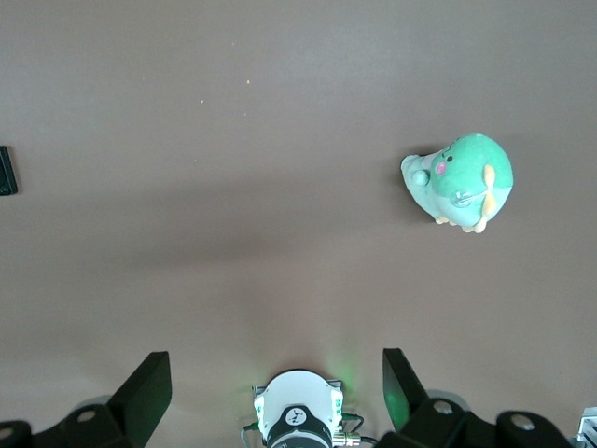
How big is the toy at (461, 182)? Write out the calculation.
Physical size ≈ 12.5 cm
Edges: (448, 146), (479, 232)
Size in the image = sqrt((479 - 448)^2 + (232 - 146)^2) = 91 px
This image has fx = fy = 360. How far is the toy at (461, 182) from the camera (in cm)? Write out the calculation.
Distance = focal length * physical size / size in the image = 360 * 12.5 / 91 = 49.5 cm
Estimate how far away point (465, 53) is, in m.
0.57
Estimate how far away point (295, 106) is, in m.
0.59
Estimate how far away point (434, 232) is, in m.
0.67
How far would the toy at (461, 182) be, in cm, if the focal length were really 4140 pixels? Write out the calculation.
Distance = focal length * physical size / size in the image = 4140 * 12.5 / 91 = 568.7 cm
